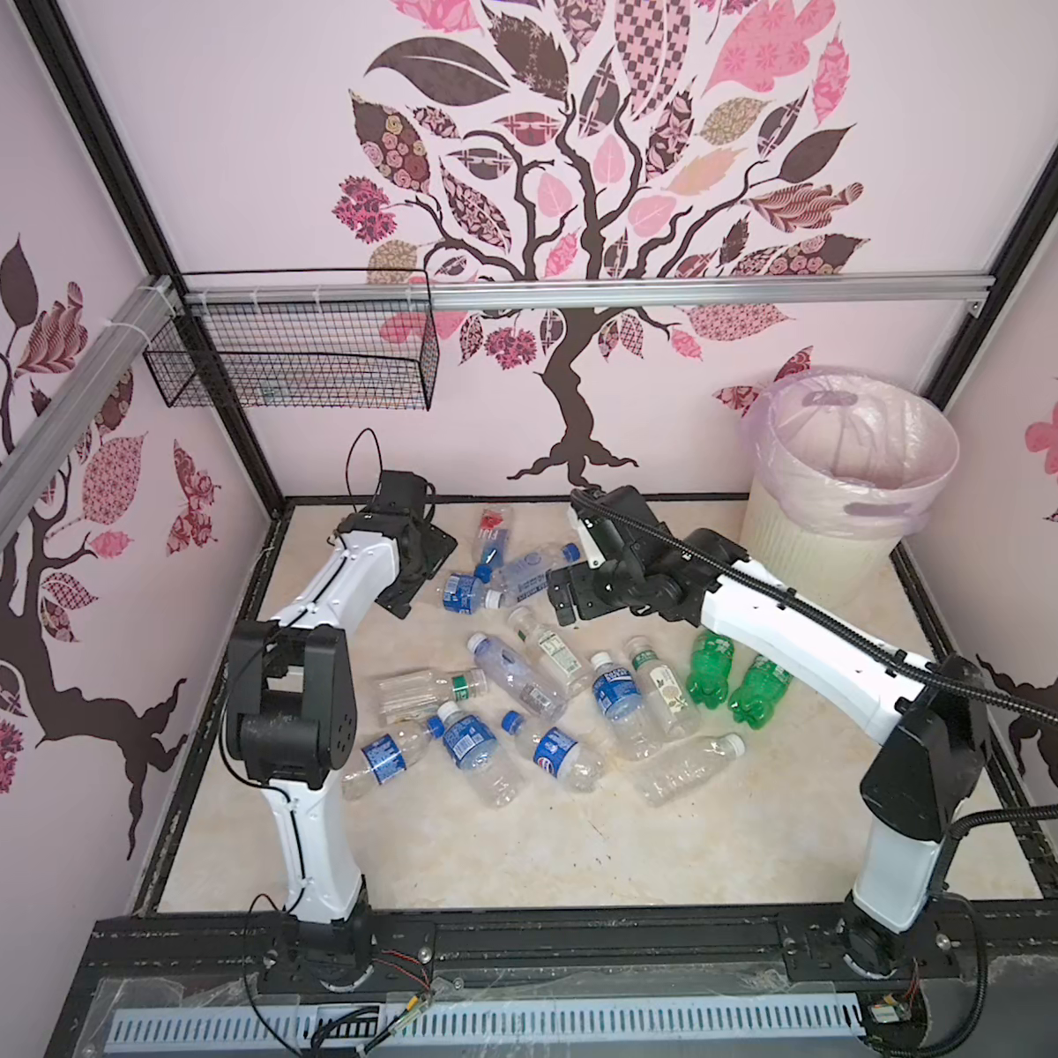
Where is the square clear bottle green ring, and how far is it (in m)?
(409, 695), 0.953 m
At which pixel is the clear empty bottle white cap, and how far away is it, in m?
(658, 778), 0.881 m
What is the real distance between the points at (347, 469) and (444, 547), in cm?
17.7
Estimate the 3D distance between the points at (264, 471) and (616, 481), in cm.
66.1
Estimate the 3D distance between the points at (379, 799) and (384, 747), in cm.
7.3
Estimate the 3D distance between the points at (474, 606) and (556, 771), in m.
0.309
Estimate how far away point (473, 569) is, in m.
1.093
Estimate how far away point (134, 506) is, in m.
0.856
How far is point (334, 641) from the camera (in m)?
0.528
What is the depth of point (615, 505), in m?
0.624
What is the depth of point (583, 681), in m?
0.947
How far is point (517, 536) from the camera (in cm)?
118.2
